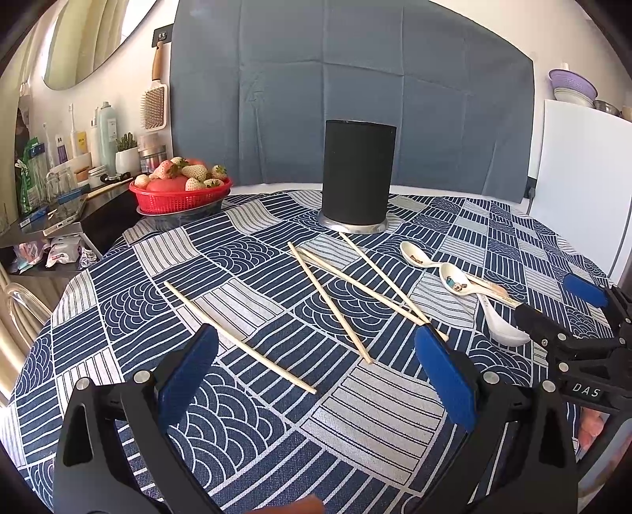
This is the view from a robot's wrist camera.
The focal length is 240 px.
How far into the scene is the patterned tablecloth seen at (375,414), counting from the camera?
12.5 centimeters or so.
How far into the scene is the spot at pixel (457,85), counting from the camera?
47.3 centimeters or so.
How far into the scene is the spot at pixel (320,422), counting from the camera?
12.1 centimeters or so.
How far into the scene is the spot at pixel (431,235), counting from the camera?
36.6 centimeters or so.
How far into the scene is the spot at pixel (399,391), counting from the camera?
13.9 centimeters or so.
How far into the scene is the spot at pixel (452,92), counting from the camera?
48.4 centimeters or so.
